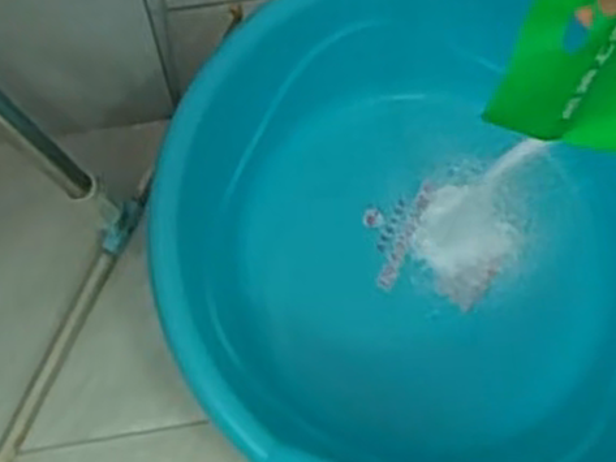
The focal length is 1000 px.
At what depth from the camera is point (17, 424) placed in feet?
2.89

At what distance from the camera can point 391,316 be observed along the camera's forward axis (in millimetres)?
930

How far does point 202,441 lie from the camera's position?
908mm

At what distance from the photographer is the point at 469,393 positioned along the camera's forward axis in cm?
90.5

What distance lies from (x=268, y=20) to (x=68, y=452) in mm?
415

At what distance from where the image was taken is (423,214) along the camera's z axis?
37.48 inches

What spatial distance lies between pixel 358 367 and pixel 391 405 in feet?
0.14

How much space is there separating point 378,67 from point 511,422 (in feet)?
1.10

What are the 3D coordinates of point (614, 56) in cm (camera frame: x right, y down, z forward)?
(16.7, -9.5, 53.8)

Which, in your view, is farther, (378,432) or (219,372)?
(378,432)

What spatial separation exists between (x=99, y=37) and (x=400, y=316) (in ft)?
1.24

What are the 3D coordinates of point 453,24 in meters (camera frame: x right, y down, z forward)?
(0.129, -0.183, 0.871)

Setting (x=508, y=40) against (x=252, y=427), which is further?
(x=508, y=40)

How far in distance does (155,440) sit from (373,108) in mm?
364

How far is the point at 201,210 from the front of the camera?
82.2cm

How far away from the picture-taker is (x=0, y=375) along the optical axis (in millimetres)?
898

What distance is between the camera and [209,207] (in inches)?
32.64

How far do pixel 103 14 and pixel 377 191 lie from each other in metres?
0.34

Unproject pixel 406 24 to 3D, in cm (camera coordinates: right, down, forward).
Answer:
(8.7, -18.2, 86.5)

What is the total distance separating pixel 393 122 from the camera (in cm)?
95.7

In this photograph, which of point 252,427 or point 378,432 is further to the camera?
point 378,432
